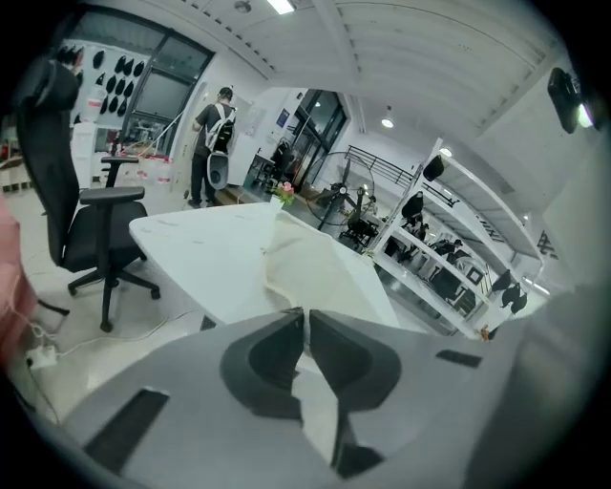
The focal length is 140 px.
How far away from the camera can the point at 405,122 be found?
155.49 inches

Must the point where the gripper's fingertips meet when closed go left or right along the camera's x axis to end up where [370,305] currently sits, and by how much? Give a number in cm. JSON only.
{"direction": "right", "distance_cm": 18.5}

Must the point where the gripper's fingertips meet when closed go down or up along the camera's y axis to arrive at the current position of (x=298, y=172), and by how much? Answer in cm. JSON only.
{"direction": "up", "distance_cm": 273.6}

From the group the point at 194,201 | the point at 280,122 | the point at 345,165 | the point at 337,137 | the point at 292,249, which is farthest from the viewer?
the point at 337,137

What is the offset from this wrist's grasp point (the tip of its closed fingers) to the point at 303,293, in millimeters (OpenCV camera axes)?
(-12, 58, 188)

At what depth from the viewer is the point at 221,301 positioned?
19.0 cm

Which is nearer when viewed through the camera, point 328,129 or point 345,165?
point 345,165

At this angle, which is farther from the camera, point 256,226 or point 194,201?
point 194,201

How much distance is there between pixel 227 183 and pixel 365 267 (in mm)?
3053

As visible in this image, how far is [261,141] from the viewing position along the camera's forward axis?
9.613 feet

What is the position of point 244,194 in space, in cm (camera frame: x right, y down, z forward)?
(-117.7, -93.0, 263.6)

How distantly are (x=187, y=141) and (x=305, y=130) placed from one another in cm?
392.3

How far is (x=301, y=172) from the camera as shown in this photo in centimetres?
545.0

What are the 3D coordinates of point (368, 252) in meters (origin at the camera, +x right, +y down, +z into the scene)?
(0.318, 0.055, 0.692)

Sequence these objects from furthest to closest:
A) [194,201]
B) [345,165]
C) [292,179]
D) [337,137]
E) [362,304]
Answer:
[337,137]
[292,179]
[194,201]
[345,165]
[362,304]

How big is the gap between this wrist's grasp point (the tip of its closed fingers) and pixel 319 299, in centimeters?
21.0

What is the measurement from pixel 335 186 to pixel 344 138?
250.73 inches

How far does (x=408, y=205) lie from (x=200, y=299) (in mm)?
1463

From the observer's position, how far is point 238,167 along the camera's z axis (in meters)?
2.52

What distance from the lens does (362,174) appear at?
1410mm

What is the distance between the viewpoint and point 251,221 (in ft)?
1.61

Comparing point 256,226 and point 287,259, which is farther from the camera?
point 256,226

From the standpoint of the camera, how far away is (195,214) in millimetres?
345

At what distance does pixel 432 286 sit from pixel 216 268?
297.3 centimetres

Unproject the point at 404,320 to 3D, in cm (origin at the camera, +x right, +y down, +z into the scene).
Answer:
(125.1, 99.5, 147.5)

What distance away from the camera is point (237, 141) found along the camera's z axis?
2174 millimetres

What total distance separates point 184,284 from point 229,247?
0.14m
